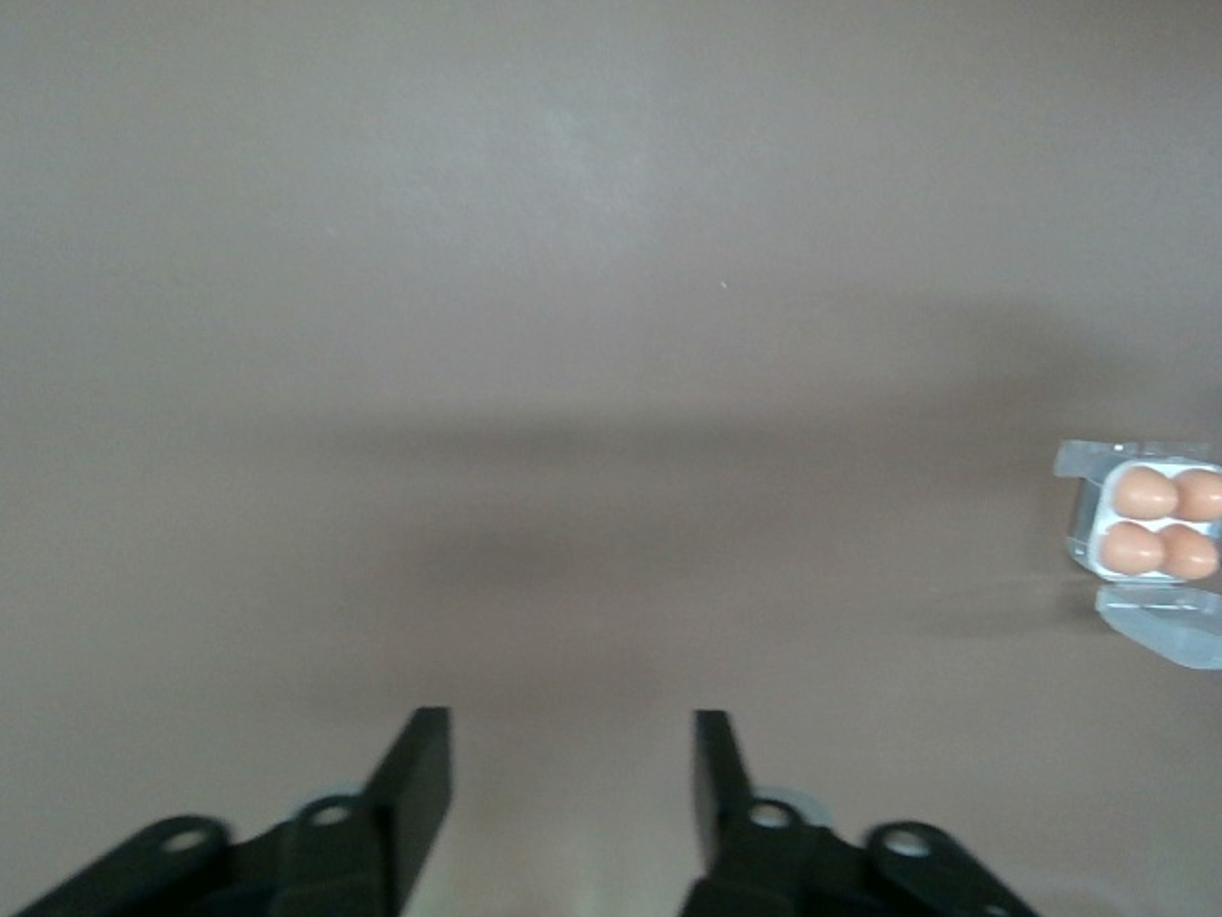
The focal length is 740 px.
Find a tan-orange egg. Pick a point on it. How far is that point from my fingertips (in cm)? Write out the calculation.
Where the fingertips would meet: at (570, 746), depth: about 16.4 cm
Tan-orange egg: at (1131, 553), depth: about 56.4 cm
Forward = object depth - fingertip depth = 56.4 - 16.4 = 40.0 cm
Right of the fingertips: about 40.6 cm
Down from the fingertips: about 0.4 cm
Total distance = sqrt(forward^2 + right^2 + down^2) = sqrt(40.0^2 + 40.6^2 + 0.4^2) = 57.0 cm
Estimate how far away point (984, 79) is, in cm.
51.3
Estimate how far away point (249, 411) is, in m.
0.53
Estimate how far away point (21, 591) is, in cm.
54.5
